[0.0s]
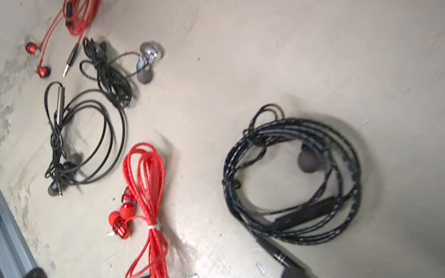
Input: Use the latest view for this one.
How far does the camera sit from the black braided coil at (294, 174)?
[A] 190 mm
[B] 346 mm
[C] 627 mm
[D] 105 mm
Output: A
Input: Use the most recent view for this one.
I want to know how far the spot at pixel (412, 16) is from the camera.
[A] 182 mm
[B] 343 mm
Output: A
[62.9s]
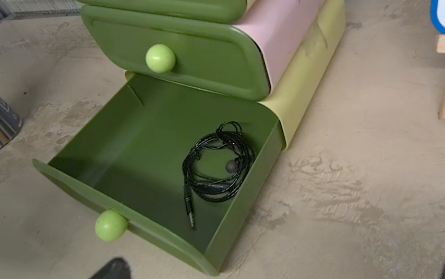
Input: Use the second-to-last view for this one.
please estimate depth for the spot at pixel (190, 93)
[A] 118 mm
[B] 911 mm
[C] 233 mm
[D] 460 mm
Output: C
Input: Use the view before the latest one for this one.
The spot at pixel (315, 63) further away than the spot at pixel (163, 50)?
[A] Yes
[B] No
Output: B
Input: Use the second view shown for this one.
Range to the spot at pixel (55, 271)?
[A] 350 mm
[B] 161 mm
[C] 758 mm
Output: A
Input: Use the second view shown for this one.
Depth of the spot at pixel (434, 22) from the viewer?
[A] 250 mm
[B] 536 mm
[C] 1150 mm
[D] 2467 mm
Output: A
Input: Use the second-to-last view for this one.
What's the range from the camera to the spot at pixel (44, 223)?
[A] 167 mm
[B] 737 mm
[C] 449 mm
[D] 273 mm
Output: D
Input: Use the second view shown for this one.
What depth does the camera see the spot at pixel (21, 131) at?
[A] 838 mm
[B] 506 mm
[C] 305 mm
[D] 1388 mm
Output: B
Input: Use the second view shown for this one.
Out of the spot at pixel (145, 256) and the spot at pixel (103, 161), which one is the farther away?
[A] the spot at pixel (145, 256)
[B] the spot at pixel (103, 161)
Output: B
